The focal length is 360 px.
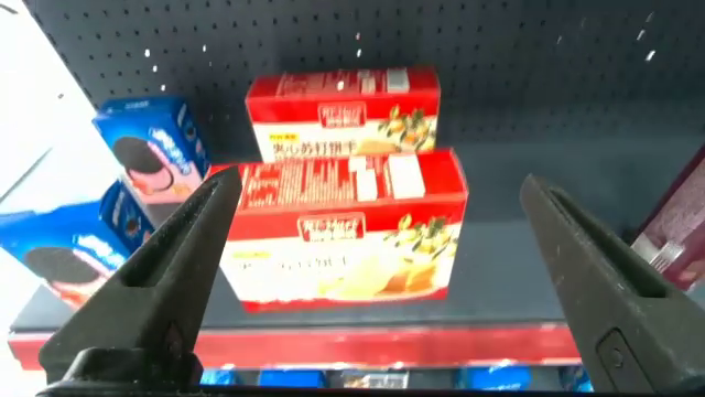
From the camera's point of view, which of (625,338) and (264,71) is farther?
(264,71)

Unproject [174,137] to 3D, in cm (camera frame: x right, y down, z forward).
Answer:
(-21.0, -7.9, 42.3)

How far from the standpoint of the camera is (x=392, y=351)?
35.8 centimetres

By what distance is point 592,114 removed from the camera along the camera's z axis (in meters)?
0.519

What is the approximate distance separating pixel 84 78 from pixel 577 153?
28.10 inches

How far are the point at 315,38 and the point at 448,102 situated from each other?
20.4cm

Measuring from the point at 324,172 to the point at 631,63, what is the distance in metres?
0.460

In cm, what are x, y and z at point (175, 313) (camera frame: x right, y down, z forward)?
(-3.9, 2.4, 7.8)

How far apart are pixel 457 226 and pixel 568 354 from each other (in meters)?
0.199

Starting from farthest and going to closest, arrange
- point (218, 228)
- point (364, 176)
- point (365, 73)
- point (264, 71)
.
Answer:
point (264, 71) > point (365, 73) > point (364, 176) > point (218, 228)

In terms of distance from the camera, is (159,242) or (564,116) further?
(564,116)

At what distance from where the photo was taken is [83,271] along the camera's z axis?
330 millimetres

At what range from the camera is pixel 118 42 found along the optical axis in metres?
0.465

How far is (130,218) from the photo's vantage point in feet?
1.099

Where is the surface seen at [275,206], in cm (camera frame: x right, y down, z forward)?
(-5.5, 0.2, 26.0)

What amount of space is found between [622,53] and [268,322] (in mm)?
544

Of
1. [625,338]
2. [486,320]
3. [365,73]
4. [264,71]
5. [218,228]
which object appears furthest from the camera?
[264,71]

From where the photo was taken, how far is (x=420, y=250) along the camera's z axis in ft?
0.975

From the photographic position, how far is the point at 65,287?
0.343 m

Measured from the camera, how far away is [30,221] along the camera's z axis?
29.0 centimetres

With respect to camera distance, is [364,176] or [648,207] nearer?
[364,176]

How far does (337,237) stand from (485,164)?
0.318 meters

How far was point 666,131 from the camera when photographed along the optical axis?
0.533 metres
